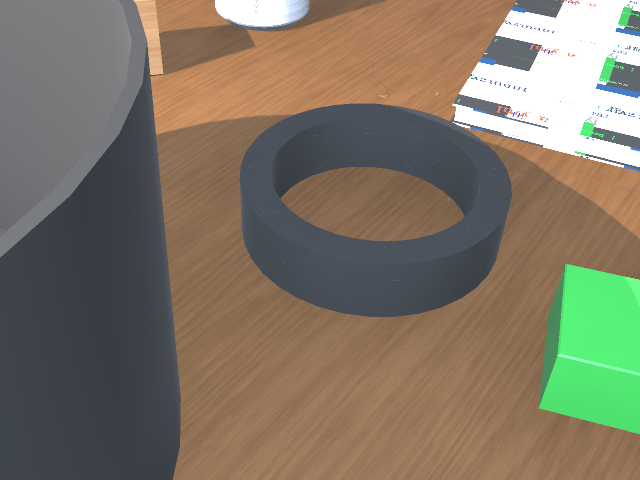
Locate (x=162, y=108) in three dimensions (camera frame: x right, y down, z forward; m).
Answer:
(-0.073, -0.061, 0.352)

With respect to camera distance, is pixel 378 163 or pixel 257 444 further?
pixel 378 163

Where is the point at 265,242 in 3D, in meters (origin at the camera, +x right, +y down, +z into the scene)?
(-0.019, 0.001, 0.258)

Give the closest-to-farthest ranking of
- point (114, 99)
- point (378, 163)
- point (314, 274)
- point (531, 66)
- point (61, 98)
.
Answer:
1. point (114, 99)
2. point (61, 98)
3. point (314, 274)
4. point (378, 163)
5. point (531, 66)

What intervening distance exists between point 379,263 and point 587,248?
9.4cm

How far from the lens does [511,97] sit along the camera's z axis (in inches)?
13.75

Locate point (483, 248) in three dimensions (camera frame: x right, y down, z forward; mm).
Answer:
(55, 3, 255)

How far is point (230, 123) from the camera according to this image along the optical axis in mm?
344

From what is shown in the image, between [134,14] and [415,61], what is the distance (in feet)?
0.832

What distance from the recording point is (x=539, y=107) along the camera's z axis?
34.3 cm

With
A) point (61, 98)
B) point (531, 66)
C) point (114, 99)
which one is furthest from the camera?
point (531, 66)

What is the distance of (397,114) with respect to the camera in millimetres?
309

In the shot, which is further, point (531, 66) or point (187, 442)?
point (531, 66)

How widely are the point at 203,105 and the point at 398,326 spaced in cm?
15.9

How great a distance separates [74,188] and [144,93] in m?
0.034

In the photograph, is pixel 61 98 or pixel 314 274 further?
pixel 314 274

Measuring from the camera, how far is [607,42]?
0.396 metres

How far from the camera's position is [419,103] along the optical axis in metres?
0.363

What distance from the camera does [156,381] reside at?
0.174 meters

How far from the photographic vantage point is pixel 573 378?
21.6 cm

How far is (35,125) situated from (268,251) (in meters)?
0.085

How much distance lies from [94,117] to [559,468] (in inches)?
6.47

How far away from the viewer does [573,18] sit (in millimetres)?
417
